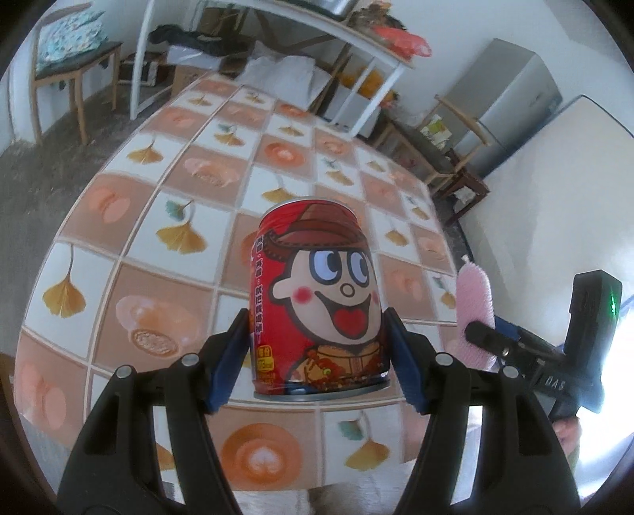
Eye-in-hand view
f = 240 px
What is the depth value of pixel (252, 77)?
approximately 39.4 inches
Quick one: the can @ (317, 301) nearer the lens than pixel (467, 296)?
yep
Of pixel (139, 197) and pixel (264, 144), which has the smaller depth?
pixel (139, 197)
From where this photo was taken, how far away is pixel (246, 300)?
approximately 8.4 inches
From where this photo was taken, how far away is pixel (372, 398)?
approximately 8.2 inches
If I drew a straight line from the can @ (317, 301) to pixel (359, 393), how long would it be?
approximately 1.6 inches
